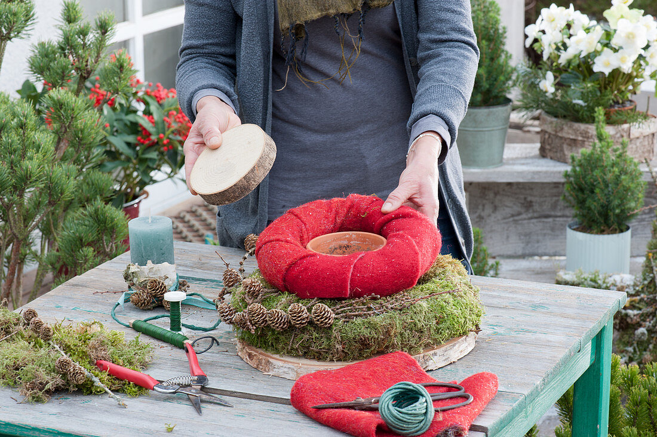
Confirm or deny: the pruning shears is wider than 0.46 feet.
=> No
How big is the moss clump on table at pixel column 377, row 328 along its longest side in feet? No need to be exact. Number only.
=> 1
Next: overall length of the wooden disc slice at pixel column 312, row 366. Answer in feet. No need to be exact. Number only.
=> 1
